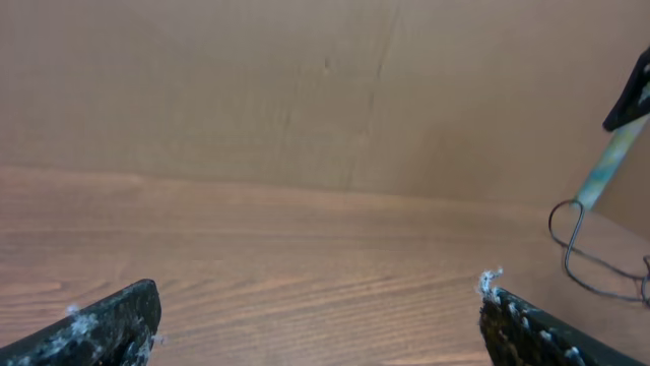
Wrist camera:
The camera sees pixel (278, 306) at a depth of 0.350 m.
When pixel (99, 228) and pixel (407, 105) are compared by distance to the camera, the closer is pixel (99, 228).
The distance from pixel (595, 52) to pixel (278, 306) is 0.833 m.
